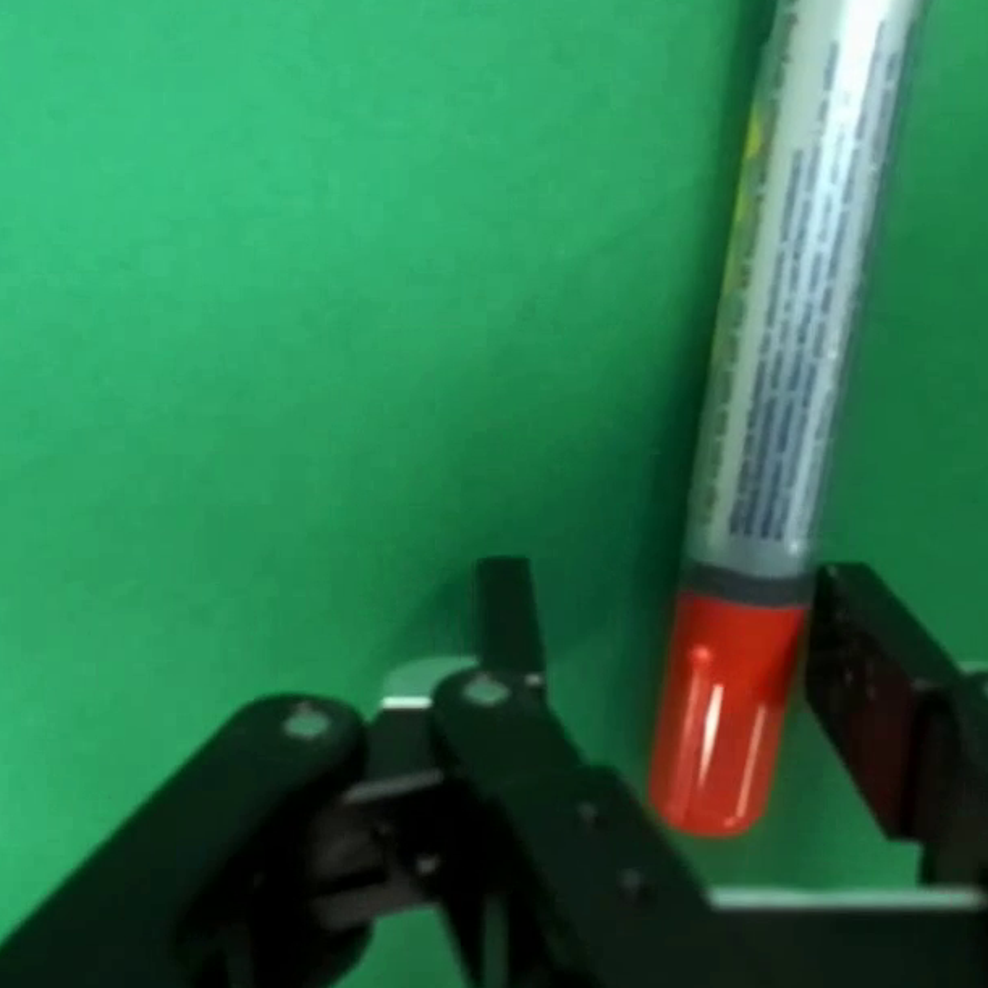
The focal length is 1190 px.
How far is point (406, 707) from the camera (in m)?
0.141
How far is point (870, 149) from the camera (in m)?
0.146
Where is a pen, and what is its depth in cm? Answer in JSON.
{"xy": [801, 301], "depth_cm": 15.0}
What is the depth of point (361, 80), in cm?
15.7
